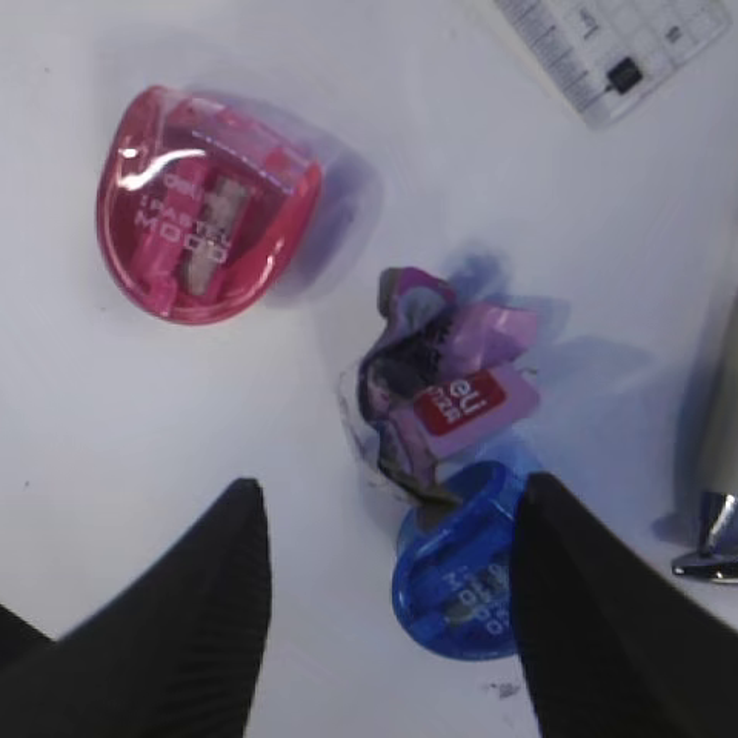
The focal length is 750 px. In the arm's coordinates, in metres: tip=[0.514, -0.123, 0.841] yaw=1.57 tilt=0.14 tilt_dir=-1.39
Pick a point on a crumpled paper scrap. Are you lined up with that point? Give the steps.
Crumpled paper scrap: at (428, 394)
Where the gripper would land: (391, 459)
Error right in the picture ≈ 0.006 m
Error up in the picture ≈ 0.008 m
Picture right, in the arm's axes = (cos(yaw), sin(yaw)) = (cos(1.57), sin(1.57)) = (0.001, 1.000)
Picture up, in the arm's axes = (-sin(yaw), cos(yaw)) = (-1.000, 0.001)
Move = error right * picture right + error up * picture up = 0.006 * (0.001, 1.000) + 0.008 * (-1.000, 0.001) = (-0.008, 0.006) m
New position = tip + move = (0.514, -0.123) + (-0.008, 0.006) = (0.506, -0.117) m
Distance to move = sqrt((-0.008)^2 + 0.006^2) = 0.010 m
Lined up (within 0.02 m)? 0.010 < 0.02, so yes
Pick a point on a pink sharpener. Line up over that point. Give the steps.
Pink sharpener: at (205, 208)
Where the gripper would land: (391, 459)
Error right in the picture ≈ -0.036 m
Error up in the picture ≈ 0.037 m
Picture right, in the arm's axes = (cos(yaw), sin(yaw)) = (cos(1.57), sin(1.57)) = (0.001, 1.000)
Picture up, in the arm's axes = (-sin(yaw), cos(yaw)) = (-1.000, 0.001)
Move = error right * picture right + error up * picture up = -0.036 * (0.001, 1.000) + 0.037 * (-1.000, 0.001) = (-0.037, -0.036) m
New position = tip + move = (0.514, -0.123) + (-0.037, -0.036) = (0.477, -0.159) m
Distance to move = sqrt((-0.037)^2 + (-0.036)^2) = 0.052 m
Already lined up (within 0.02 m)? 0.052 >= 0.02, so no
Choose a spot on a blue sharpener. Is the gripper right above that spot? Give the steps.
Blue sharpener: at (463, 566)
Where the gripper would land: (391, 459)
Error right in the picture ≈ 0.014 m
Error up in the picture ≈ -0.034 m
Picture right, in the arm's axes = (cos(yaw), sin(yaw)) = (cos(1.57), sin(1.57)) = (0.001, 1.000)
Picture up, in the arm's axes = (-sin(yaw), cos(yaw)) = (-1.000, 0.001)
Move = error right * picture right + error up * picture up = 0.014 * (0.001, 1.000) + (-0.034) * (-1.000, 0.001) = (0.034, 0.014) m
New position = tip + move = (0.514, -0.123) + (0.034, 0.014) = (0.548, -0.109) m
Distance to move = sqrt(0.034^2 + 0.014^2) = 0.037 m
Lined up (within 0.02 m)? 0.037 >= 0.02, so no
